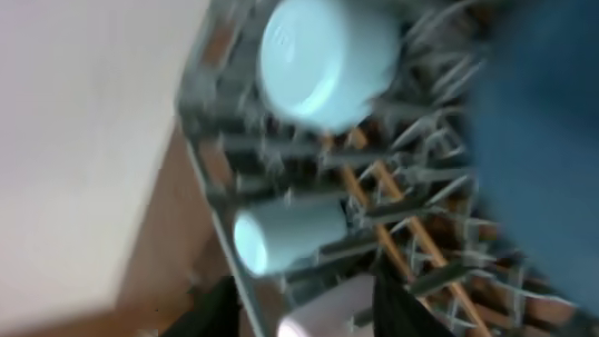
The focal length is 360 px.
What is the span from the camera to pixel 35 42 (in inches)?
18.61

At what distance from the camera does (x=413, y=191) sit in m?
0.283

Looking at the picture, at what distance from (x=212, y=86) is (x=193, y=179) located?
240 mm

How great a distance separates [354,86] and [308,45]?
4.2 centimetres

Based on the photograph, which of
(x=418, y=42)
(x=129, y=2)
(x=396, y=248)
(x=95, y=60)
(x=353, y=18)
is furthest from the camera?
(x=95, y=60)

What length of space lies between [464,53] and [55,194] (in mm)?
765

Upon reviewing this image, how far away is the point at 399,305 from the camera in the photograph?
0.077 metres

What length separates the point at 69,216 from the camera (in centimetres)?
77.5

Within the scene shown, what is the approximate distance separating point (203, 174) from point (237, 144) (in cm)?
5.5

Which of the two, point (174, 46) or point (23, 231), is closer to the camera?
point (174, 46)

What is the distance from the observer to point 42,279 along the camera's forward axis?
93.0cm

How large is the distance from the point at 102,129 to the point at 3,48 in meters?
0.194

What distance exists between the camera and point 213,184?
367mm

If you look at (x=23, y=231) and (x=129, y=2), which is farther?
(x=23, y=231)

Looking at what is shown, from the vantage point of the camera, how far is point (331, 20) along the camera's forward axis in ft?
0.763

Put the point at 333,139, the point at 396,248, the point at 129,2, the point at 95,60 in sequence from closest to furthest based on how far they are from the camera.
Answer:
the point at 396,248 < the point at 333,139 < the point at 129,2 < the point at 95,60

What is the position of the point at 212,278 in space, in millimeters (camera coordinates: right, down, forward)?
(-142, 180, 586)

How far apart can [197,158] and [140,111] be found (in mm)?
319

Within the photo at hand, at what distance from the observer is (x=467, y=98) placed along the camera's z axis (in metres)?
0.245

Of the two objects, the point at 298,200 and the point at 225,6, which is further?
the point at 225,6

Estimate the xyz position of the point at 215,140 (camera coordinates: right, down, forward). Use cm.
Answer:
(-9.5, -3.2, 41.1)

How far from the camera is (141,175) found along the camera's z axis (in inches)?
30.37

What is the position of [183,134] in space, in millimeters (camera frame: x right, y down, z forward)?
(-130, -39, 404)
